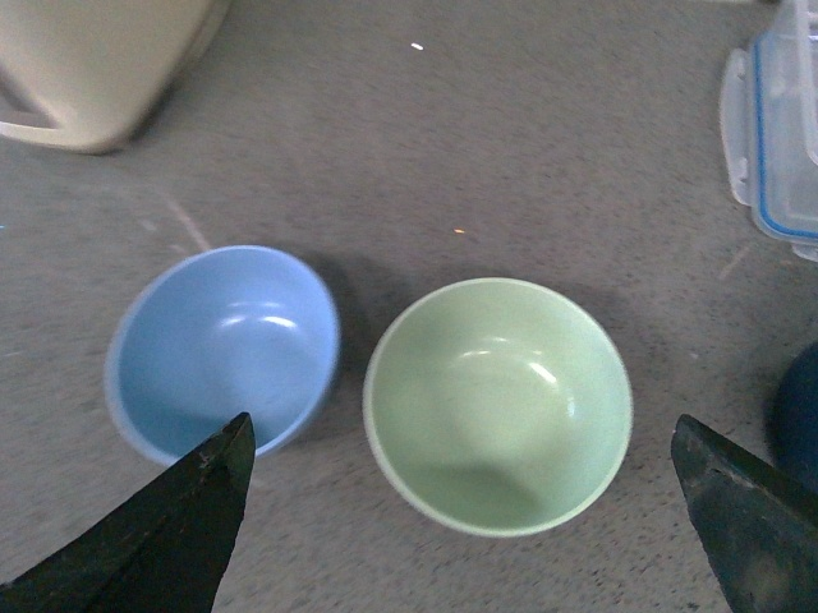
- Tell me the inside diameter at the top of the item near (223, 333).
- 0.124 metres
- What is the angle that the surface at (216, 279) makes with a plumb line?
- 23 deg
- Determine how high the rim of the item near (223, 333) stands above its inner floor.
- 0.054 metres
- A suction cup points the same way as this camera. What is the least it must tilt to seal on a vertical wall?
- 63 deg
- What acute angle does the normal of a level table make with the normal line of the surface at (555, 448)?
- 45 deg
